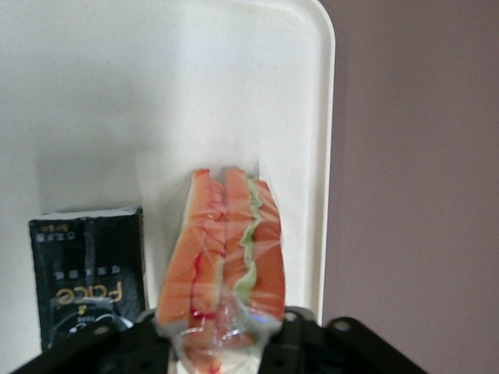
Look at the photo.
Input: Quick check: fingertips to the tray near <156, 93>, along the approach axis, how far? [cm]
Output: 4.2 cm
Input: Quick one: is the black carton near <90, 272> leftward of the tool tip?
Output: yes
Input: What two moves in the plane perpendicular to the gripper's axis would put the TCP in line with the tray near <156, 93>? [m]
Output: left: 0.050 m / up: 0.106 m
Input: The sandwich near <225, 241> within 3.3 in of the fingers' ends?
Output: yes
